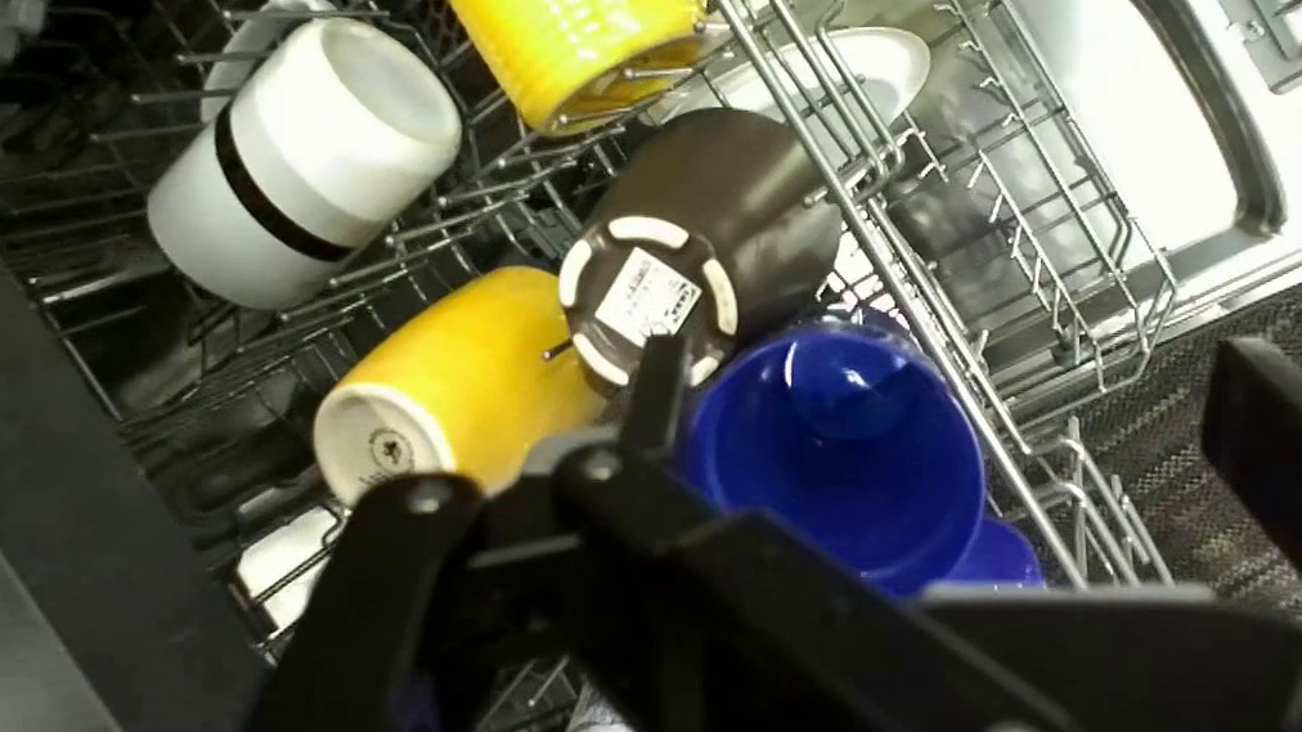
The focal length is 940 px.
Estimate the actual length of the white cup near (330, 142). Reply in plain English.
A ruler laid along the white cup near (330, 142) would read about 13.3cm.

